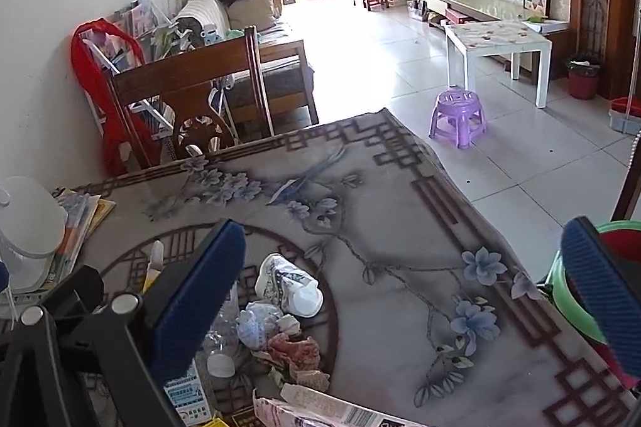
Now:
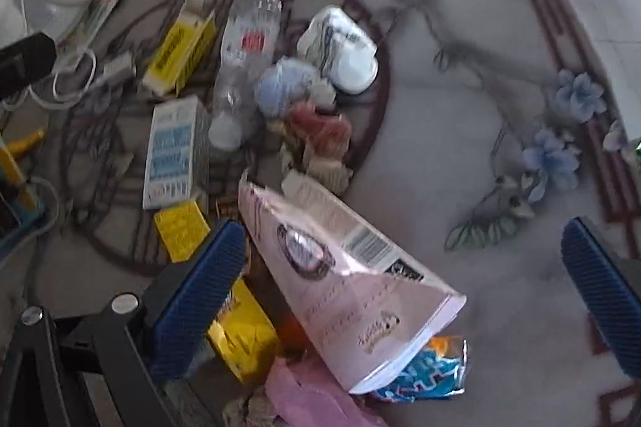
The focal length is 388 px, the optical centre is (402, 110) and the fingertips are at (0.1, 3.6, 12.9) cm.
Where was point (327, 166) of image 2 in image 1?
[310, 375]
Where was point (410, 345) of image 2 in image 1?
out of view
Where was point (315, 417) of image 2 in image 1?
out of view
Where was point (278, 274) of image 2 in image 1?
out of view
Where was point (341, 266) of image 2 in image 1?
out of view
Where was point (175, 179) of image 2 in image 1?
[195, 406]
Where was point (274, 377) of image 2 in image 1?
out of view
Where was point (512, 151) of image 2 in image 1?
[442, 325]
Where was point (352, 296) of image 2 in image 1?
out of view
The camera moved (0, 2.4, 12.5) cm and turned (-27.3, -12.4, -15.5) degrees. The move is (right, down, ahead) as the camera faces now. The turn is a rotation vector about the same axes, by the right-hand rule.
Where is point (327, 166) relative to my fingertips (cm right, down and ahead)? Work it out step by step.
In image 1: (310, 375)
Lens distortion: too large to triangulate
Estimated depth ≈ 31.6 cm
Right of the camera ≈ -6.3 cm
Down from the camera ≈ 4.7 cm
Offset = (right, down, depth) - fingertips = (-6.3, 4.7, 31.6) - (0.1, 3.6, 12.9) = (-6.4, 1.1, 18.7) cm
Between the fingers? no
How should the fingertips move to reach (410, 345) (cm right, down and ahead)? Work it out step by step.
In image 1: out of view, so can't triangulate
Estimated depth ≈ 17.3 cm
Right of the camera ≈ 0.4 cm
Down from the camera ≈ 12.1 cm
Offset = (right, down, depth) - fingertips = (0.4, 12.1, 17.3) - (0.1, 3.6, 12.9) = (0.3, 8.5, 4.4) cm
Between the fingers? no
